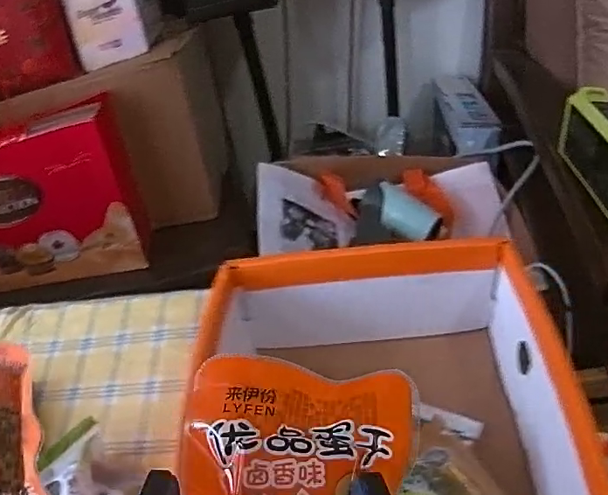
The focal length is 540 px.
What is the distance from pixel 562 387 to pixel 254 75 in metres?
0.738

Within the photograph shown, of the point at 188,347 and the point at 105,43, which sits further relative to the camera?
the point at 105,43

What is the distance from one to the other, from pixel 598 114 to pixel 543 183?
7.53 inches

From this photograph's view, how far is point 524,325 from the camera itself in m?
0.283

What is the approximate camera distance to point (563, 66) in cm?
78.9

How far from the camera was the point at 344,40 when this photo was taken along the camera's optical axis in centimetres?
97.7

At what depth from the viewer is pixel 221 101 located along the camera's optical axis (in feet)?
3.232

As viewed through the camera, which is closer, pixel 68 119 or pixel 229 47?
pixel 68 119

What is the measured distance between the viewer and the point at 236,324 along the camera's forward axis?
0.318m

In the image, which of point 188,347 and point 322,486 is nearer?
point 322,486

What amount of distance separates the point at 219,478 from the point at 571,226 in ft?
1.645

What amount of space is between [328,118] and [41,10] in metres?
0.616

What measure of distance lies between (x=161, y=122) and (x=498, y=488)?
23.81 inches

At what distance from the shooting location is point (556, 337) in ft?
0.823

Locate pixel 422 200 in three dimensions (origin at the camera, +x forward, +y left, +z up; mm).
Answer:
(735, -163, 68)

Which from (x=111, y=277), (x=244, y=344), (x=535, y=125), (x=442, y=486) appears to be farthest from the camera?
(x=111, y=277)

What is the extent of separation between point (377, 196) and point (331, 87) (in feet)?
1.339

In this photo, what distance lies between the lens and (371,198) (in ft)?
2.365

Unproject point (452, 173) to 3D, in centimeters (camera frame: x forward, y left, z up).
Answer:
(77.2, -21.8, 11.3)

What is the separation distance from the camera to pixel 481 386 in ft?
1.039

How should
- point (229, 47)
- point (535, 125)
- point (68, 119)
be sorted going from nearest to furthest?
point (68, 119) → point (535, 125) → point (229, 47)

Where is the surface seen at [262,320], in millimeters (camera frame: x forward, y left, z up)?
(338, 26, -46)

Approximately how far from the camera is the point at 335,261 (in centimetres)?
31.4
